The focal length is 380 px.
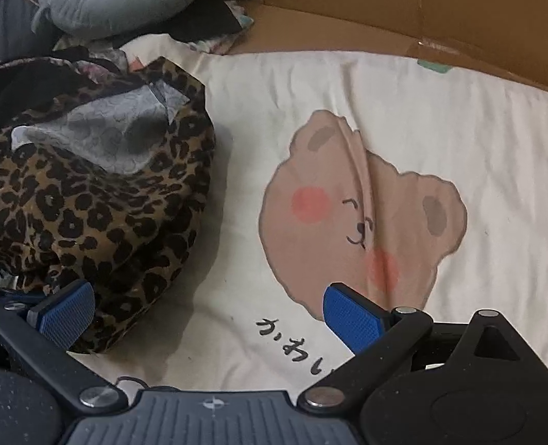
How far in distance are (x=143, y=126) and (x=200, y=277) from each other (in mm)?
164

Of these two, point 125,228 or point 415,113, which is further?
point 415,113

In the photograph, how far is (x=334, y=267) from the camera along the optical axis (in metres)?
0.309

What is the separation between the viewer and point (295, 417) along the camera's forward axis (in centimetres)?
5.4

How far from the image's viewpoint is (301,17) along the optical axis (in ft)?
1.742

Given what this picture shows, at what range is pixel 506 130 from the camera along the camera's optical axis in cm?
31.2

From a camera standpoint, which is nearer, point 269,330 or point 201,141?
point 269,330

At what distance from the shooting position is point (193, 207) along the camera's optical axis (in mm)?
345

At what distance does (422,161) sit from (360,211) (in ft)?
0.251

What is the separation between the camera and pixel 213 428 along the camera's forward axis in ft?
0.162

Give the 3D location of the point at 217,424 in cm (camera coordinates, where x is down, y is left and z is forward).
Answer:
(3.0, 0.7, 5.0)

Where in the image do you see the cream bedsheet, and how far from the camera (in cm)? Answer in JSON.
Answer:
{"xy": [450, 114], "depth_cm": 34.0}

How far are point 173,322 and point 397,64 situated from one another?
1.170 ft

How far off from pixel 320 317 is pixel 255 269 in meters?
0.073

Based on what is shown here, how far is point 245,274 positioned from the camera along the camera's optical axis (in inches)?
12.99

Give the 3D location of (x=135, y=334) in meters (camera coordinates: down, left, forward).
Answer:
(0.106, 0.125, 0.328)

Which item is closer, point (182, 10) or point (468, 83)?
point (468, 83)

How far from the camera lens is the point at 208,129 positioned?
1.255ft
